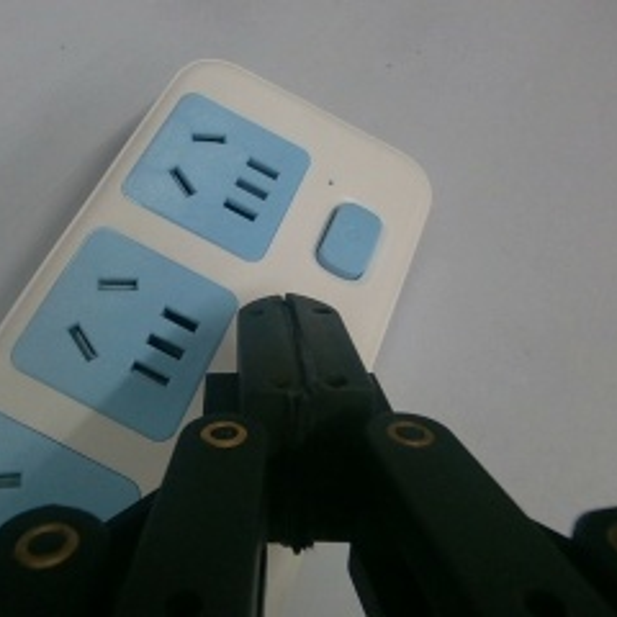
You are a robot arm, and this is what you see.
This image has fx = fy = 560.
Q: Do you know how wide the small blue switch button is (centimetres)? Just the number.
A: 1.3
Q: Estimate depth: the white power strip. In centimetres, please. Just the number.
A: 10.8
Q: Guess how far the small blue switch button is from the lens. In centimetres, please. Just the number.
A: 12.5
